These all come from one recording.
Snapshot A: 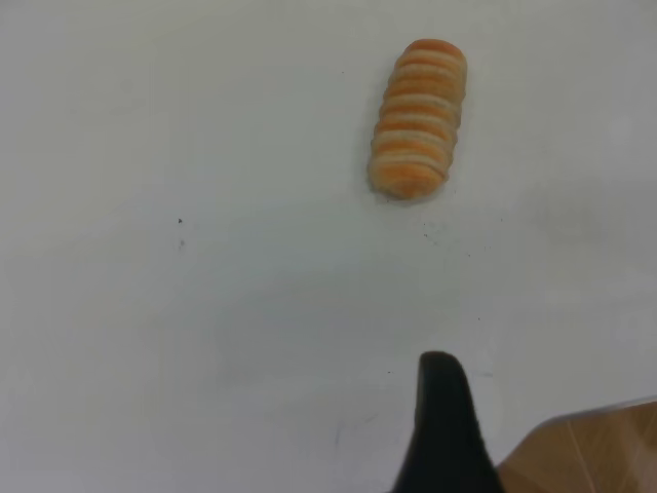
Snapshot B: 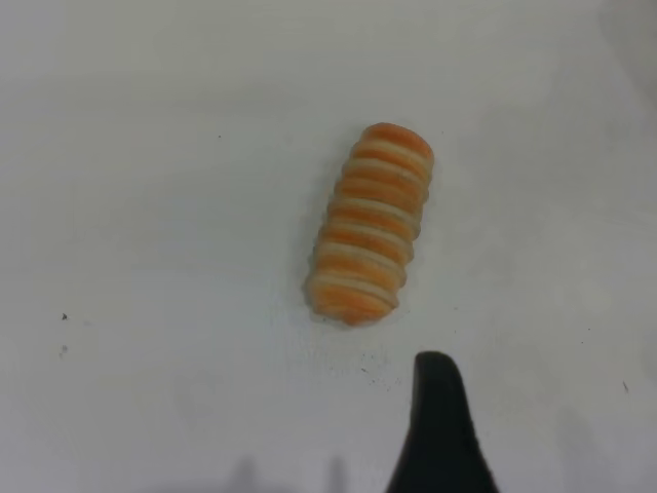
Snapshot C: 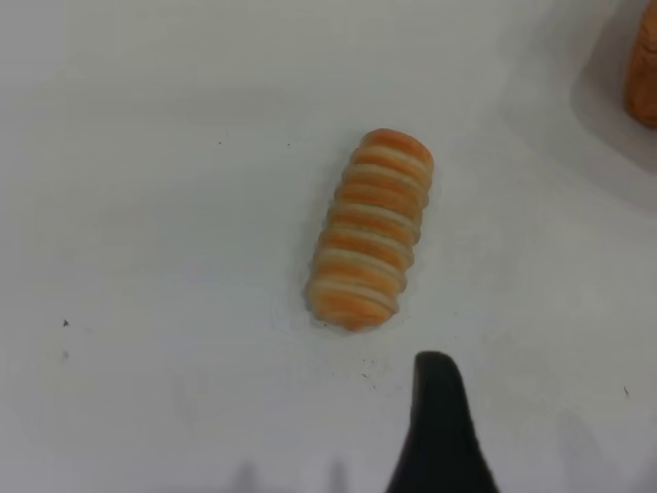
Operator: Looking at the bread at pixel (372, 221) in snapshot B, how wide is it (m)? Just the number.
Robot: 0.063
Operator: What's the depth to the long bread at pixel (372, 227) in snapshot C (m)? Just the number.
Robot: 0.409
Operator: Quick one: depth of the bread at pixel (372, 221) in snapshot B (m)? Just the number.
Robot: 0.408
